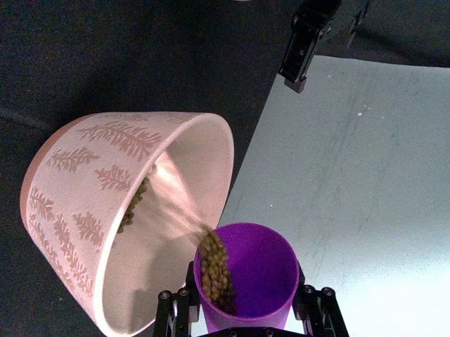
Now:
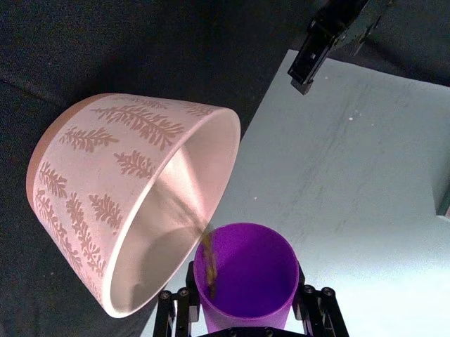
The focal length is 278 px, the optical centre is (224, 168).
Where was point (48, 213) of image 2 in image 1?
[41, 237]
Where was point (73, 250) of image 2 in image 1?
[64, 272]
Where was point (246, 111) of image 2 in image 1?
[248, 119]
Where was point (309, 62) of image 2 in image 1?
[297, 59]
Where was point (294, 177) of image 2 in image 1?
[308, 180]
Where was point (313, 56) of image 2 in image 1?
[302, 52]
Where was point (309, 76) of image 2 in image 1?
[300, 73]
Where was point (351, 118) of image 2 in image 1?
[360, 113]
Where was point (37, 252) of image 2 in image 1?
[42, 278]
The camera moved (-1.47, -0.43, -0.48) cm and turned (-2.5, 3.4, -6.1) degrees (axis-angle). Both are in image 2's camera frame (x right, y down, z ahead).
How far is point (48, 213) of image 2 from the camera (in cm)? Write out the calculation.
Match in image 1: (41, 237)
Lens distortion: small
Corrected for the turn = (41, 237) rotated by (2.5, -3.4, 6.1) degrees = (12, 206)
Disparity in x = 12 - 48 = -36 px
Pixels from centre = 12 - 224 = -212 px
Depth = (focal length * move right - pixels from centre * move ahead) / disparity = (278 * (-1.47) - (-212) * (-0.48)) / (-36) = (-408.66 - 101.76) / (-36) = -510.42 / (-36) = 14.2 cm
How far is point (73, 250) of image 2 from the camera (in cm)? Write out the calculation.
Match in image 1: (64, 272)
Lens distortion: small
Corrected for the turn = (64, 272) rotated by (2.5, -3.4, 6.1) degrees = (34, 243)
Disparity in x = 34 - 73 = -39 px
Pixels from centre = 34 - 224 = -190 px
Depth = (focal length * move right - pixels from centre * move ahead) / disparity = (278 * (-1.47) - (-190) * (-0.48)) / (-39) = (-408.66 - 91.2) / (-39) = -499.86 / (-39) = 12.8 cm
